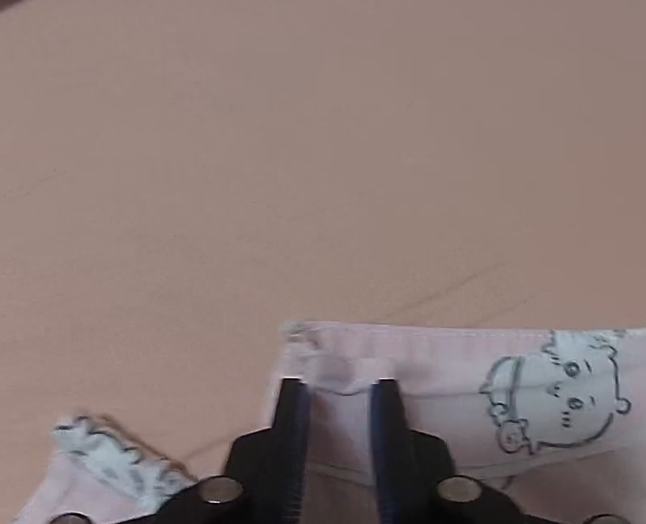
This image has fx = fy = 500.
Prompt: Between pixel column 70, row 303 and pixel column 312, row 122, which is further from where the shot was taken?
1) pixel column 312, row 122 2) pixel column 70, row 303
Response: 1) pixel column 312, row 122

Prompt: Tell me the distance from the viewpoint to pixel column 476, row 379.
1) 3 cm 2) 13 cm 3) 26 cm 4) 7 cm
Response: 2) 13 cm

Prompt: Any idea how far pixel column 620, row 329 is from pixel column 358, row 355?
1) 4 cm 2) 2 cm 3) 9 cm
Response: 3) 9 cm

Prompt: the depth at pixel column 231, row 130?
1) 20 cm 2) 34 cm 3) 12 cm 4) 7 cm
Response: 1) 20 cm

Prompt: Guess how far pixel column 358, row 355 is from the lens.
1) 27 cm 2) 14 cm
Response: 2) 14 cm

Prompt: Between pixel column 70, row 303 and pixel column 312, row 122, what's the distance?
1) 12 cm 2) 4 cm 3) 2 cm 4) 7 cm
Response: 1) 12 cm

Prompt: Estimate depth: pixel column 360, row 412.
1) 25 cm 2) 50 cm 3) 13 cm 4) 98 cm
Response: 3) 13 cm

